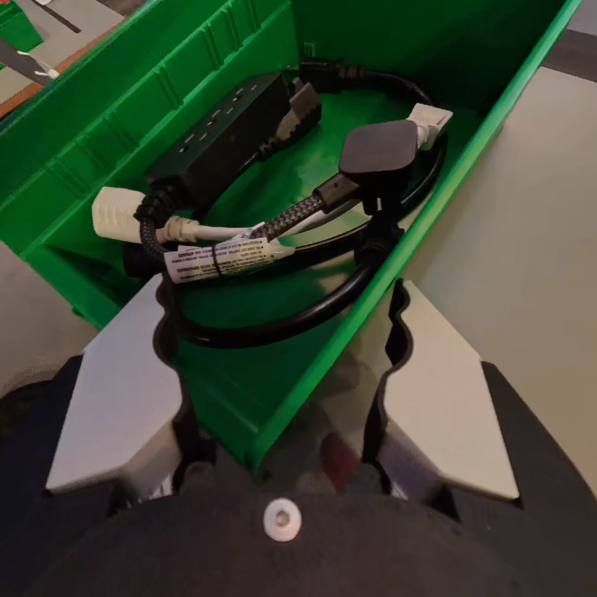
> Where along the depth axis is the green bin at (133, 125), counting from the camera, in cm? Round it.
20 cm
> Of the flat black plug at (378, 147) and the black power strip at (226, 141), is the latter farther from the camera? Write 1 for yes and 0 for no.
1
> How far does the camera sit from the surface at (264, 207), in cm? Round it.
23 cm
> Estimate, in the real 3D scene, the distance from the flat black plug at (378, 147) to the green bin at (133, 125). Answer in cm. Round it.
16 cm
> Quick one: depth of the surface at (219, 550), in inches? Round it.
2 in
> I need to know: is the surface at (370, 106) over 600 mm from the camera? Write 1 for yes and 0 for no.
0
